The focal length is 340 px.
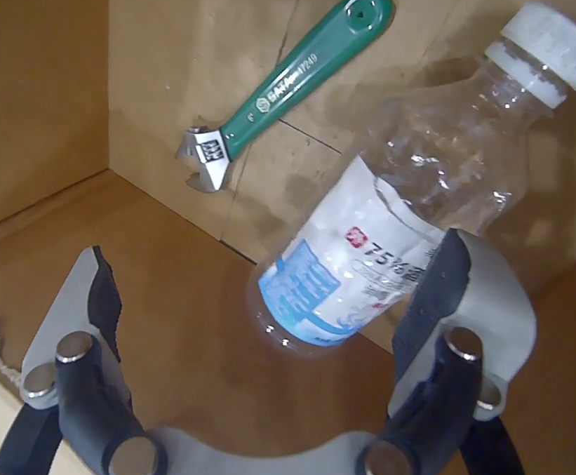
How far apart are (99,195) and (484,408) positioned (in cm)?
25.8

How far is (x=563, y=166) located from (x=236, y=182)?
16.9 centimetres

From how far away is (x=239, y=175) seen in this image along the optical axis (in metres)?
0.215

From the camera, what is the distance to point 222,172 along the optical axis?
0.691 ft

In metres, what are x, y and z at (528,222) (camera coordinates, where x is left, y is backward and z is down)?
(-0.107, -0.152, -0.006)

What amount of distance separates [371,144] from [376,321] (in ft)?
0.443

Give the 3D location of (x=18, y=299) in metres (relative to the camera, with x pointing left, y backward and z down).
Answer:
(0.150, -0.173, 0.035)

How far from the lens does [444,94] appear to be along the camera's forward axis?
0.403ft

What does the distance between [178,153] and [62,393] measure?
0.593 ft

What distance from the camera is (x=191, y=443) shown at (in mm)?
60

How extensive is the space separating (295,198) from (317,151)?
3.5cm

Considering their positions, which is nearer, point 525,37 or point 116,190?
point 525,37

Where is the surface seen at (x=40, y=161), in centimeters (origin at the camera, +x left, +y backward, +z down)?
(16.2, -20.6, -4.9)

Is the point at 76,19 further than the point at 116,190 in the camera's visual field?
No

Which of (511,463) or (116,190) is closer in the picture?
(511,463)

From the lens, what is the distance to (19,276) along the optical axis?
0.181 m

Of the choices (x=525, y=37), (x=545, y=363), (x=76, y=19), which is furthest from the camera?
(x=76, y=19)

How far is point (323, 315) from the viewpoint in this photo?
0.155 metres

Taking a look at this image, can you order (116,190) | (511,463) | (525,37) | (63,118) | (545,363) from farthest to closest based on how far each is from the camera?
(116,190)
(63,118)
(545,363)
(525,37)
(511,463)

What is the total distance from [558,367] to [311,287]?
100 mm

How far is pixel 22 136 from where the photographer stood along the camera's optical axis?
18.8cm

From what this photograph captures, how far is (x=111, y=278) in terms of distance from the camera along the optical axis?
4.27 inches

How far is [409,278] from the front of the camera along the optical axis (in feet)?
0.447
